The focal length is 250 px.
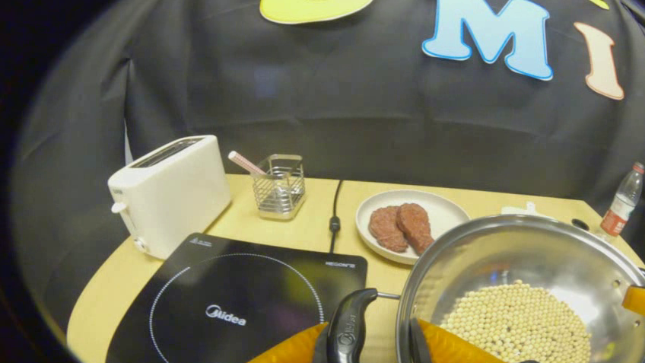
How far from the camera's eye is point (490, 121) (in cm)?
47.6

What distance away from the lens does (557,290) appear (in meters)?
0.145

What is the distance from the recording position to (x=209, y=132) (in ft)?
2.136

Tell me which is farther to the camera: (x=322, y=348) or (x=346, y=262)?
(x=346, y=262)

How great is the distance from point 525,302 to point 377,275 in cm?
20.6

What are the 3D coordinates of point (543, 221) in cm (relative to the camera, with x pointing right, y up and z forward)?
(23.1, -4.4, 17.5)

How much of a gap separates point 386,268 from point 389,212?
143 millimetres

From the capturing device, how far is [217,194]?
1.590ft

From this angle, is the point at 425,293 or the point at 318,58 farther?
the point at 318,58

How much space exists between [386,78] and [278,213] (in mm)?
414

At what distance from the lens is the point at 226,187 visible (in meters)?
0.516

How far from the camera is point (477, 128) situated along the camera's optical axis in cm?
49.5

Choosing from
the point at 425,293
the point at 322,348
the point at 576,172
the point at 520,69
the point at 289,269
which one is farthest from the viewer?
the point at 576,172

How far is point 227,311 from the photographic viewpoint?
0.705ft

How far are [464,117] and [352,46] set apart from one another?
331 millimetres

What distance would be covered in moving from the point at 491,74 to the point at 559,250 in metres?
0.490

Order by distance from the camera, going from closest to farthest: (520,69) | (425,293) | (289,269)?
(425,293) < (289,269) < (520,69)

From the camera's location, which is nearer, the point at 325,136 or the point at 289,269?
the point at 289,269

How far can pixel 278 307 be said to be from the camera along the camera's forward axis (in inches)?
8.66

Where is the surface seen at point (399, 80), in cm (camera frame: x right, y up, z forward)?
(16.5, 27.3, 50.2)

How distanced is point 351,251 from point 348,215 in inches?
4.50

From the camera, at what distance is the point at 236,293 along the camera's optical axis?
240 mm

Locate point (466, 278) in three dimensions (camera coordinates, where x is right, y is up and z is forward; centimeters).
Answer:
(13.4, -10.4, 18.4)
